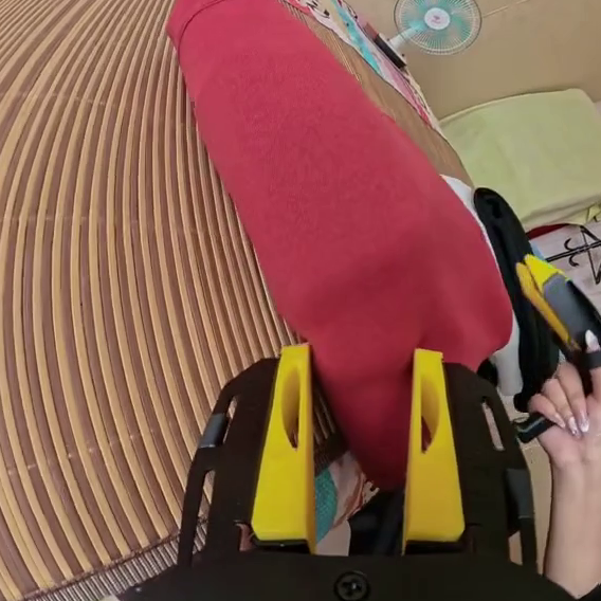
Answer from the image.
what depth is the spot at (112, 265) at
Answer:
I'd say 11.7 centimeters.
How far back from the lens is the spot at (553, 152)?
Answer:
I'd estimate 143.6 centimeters.
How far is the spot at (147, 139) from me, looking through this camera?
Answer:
It's 14.8 centimeters away.
